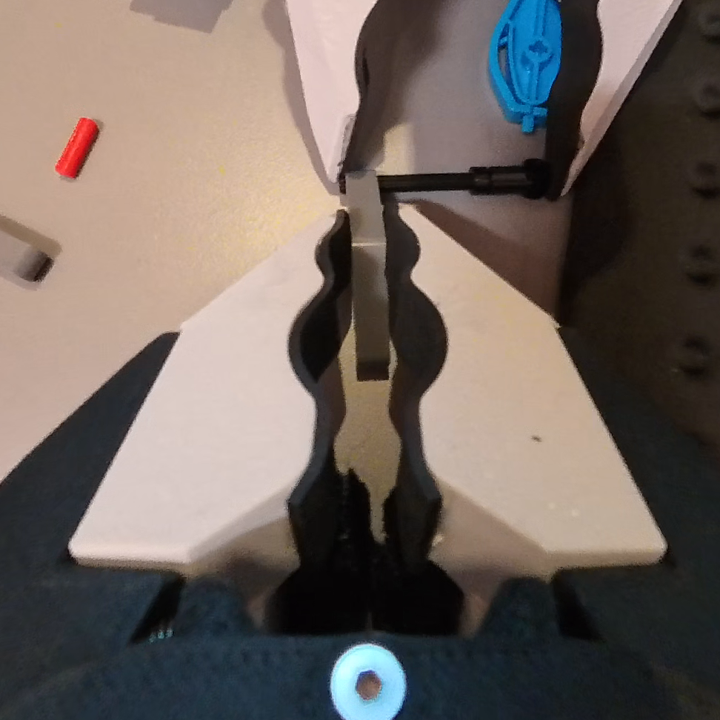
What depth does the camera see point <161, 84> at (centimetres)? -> 15.4
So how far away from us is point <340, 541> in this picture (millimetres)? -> 145
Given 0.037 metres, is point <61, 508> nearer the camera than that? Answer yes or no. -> No
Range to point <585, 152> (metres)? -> 0.136
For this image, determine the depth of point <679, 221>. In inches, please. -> 5.3
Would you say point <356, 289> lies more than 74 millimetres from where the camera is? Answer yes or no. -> Yes
